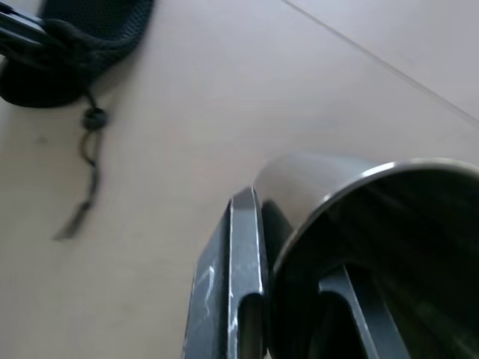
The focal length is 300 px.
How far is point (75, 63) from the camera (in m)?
0.224
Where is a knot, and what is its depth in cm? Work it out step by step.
Pixel: (95, 117)
Endpoints: (83, 119), (107, 119)
Apparent span = 107 - 83 = 24 px
True span ~ 1.8 cm
Depth = focal length * true span / apparent span = 300 * 1.8 / 24 = 22.5 cm
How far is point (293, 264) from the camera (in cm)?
6.1
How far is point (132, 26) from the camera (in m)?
0.242
